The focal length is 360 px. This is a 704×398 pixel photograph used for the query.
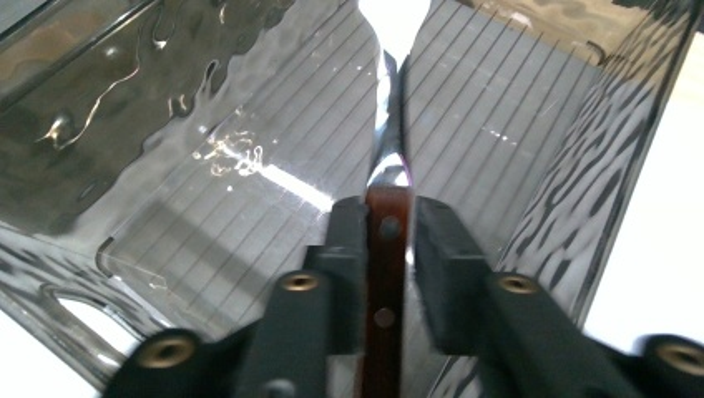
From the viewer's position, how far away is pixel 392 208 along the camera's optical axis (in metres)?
0.091

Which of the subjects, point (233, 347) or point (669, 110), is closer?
point (233, 347)

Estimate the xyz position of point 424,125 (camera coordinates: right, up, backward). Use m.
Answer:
(0.038, 0.039, -0.189)

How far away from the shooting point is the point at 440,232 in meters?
0.079

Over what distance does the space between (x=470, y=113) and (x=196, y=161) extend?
143 mm

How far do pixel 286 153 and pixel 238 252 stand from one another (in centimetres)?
5.3

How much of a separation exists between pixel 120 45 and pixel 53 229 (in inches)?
3.00

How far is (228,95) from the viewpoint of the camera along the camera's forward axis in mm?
174

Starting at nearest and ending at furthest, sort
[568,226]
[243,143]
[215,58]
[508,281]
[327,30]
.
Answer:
[508,281] → [568,226] → [215,58] → [243,143] → [327,30]

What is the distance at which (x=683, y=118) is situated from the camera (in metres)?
0.193

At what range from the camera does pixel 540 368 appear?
4.8 cm

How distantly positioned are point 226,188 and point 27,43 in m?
0.084

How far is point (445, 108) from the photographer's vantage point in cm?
19.4

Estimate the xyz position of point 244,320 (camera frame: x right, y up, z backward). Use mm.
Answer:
(-45, -51, -151)

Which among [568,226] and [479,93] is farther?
[479,93]

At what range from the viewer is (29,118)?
0.102 meters

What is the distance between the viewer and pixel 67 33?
119 millimetres
